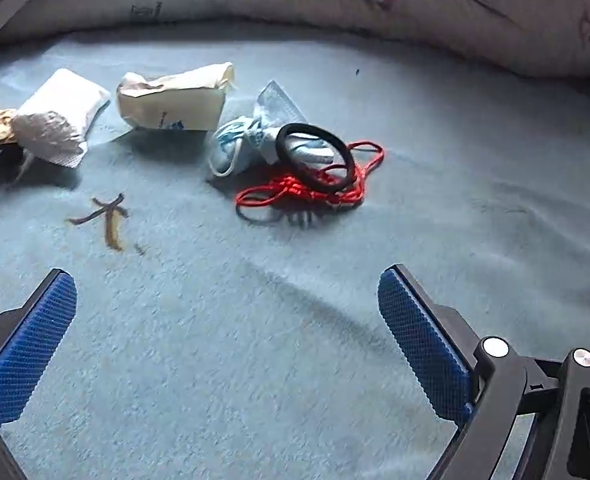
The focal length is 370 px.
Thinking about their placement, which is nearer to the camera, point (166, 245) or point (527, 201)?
point (166, 245)

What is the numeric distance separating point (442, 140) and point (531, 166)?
8.9 centimetres

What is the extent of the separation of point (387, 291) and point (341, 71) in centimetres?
29.8

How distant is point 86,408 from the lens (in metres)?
0.126

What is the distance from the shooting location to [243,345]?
0.518 feet

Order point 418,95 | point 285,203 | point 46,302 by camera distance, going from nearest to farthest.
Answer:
point 46,302
point 285,203
point 418,95

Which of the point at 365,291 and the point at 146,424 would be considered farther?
the point at 365,291

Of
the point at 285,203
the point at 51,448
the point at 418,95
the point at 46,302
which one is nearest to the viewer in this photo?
the point at 46,302

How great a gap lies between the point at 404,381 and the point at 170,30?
457 millimetres

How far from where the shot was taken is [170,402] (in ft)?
0.446

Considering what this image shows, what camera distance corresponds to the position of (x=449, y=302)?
18.1 centimetres

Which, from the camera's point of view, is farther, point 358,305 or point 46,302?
point 358,305

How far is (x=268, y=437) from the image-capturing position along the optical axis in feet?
0.435

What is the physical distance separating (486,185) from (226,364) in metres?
0.215

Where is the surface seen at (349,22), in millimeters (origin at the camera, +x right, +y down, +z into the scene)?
(81, -274, 414)

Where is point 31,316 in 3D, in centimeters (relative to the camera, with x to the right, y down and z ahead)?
(-6.3, 2.2, 7.3)

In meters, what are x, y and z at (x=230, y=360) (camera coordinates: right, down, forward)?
(-0.026, 0.053, 0.152)

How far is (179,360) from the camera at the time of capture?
14.9 centimetres

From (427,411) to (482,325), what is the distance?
5.7 centimetres

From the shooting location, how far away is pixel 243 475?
121 millimetres

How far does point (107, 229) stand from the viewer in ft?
0.618

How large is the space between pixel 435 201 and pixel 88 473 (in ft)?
0.786

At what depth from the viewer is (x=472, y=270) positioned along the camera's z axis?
0.641 feet
